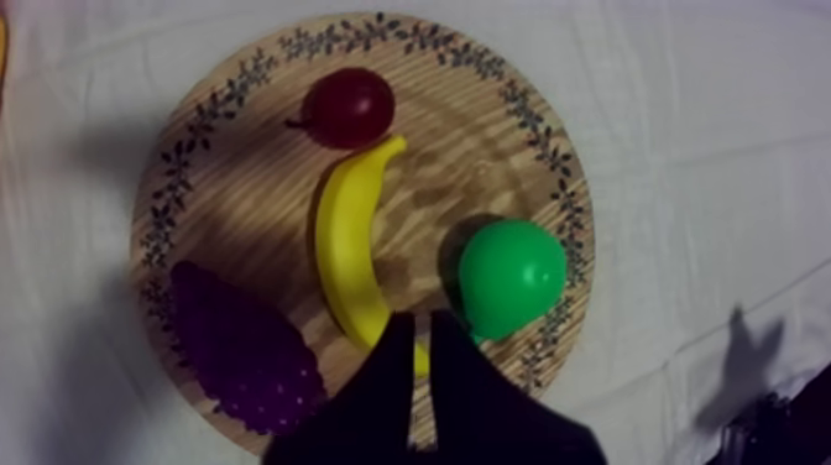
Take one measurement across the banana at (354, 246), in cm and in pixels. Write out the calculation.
Real size ~ 11.3 cm
Endpoints: (346, 334), (364, 152)
Size in pixels = sqrt((364 - 346)**2 + (334 - 152)**2) = 183 px
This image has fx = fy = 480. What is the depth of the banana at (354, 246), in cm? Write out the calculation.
Depth = focal length * real size / size in pixels = 480 * 11.3 / 183 = 29.6 cm
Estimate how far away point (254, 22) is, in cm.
28.6
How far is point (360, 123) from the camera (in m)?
0.269
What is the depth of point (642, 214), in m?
0.367
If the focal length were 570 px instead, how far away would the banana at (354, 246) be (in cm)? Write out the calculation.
Depth = focal length * real size / size in pixels = 570 * 11.3 / 183 = 35.2 cm
